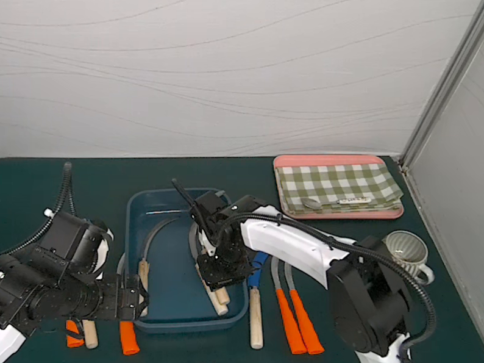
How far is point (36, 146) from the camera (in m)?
1.22
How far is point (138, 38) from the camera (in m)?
0.98
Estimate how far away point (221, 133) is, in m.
1.20
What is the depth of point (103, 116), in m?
1.15
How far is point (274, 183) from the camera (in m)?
1.19
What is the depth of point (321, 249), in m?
0.60
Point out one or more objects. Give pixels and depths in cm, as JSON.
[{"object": "green checkered cloth", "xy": [320, 189], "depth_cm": 116.8}, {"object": "striped ceramic mug", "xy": [409, 249], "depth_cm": 102.5}, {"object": "blue plastic storage box", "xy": [160, 234], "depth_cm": 107.9}, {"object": "pink tray", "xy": [281, 161], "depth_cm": 121.5}, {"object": "orange sickle beside box", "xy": [129, 341], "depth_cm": 89.5}]
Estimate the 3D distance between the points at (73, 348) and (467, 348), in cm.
84.0
